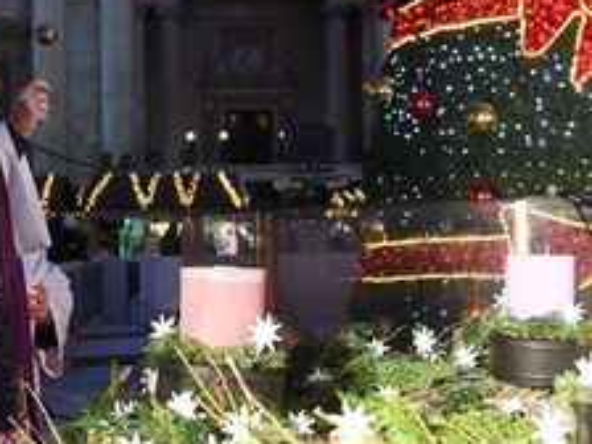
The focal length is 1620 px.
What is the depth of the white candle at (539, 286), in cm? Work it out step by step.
Edges: (502, 286), (576, 286)
Actual size ≈ 14.1 cm
Size in the image = 576 − 502 = 74 px
Depth = focal length × actual size / size in the image = 1620 × 14.1 / 74 = 308.7 cm
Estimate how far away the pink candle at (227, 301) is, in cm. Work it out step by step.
Edges: (179, 306), (265, 306)
Actual size ≈ 15.1 cm
Size in the image = 265 − 179 = 86 px
Depth = focal length × actual size / size in the image = 1620 × 15.1 / 86 = 284.4 cm
